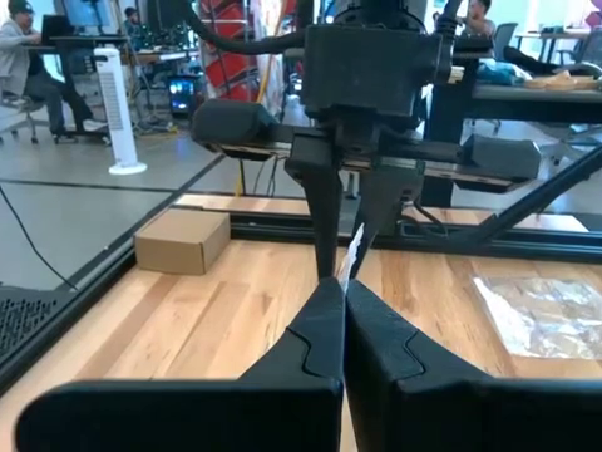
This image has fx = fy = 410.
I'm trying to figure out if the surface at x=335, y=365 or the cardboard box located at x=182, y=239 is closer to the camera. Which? surface at x=335, y=365
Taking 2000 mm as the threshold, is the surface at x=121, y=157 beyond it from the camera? yes
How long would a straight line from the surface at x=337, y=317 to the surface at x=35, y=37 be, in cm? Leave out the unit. 463.8
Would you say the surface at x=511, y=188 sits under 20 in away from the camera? yes
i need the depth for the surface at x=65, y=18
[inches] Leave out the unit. 142.7
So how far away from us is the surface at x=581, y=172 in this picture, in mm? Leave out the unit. 555
